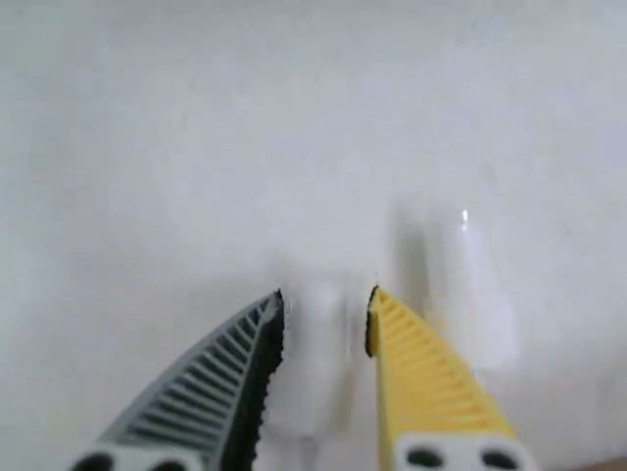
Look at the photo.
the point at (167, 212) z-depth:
16.5 cm
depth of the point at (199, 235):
16.3 cm
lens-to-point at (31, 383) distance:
16.1 cm
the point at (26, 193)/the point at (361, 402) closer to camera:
The point at (361, 402)
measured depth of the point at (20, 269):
16.7 cm
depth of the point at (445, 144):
15.9 cm
